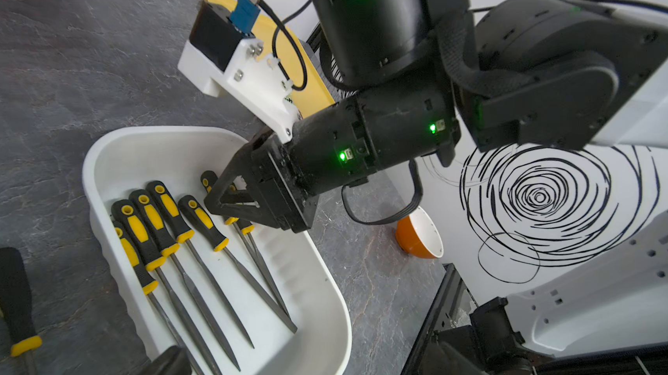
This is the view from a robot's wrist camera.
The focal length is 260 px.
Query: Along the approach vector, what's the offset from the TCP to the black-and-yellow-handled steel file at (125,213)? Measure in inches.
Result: 5.1 in.
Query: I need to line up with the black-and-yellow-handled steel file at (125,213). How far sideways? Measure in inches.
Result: Left: 5.9 in.
